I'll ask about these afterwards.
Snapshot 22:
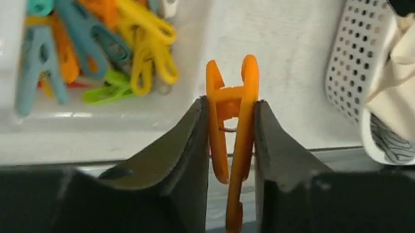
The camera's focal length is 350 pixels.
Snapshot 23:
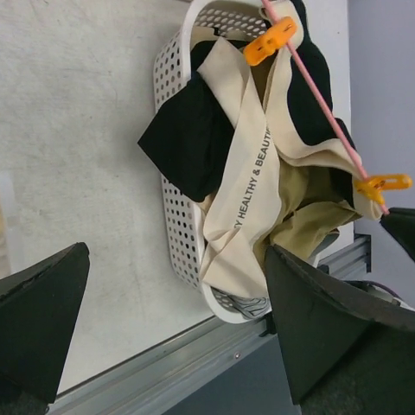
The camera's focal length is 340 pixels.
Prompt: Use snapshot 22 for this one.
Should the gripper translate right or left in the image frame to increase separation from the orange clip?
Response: Right.

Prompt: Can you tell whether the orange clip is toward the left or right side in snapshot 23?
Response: Right.

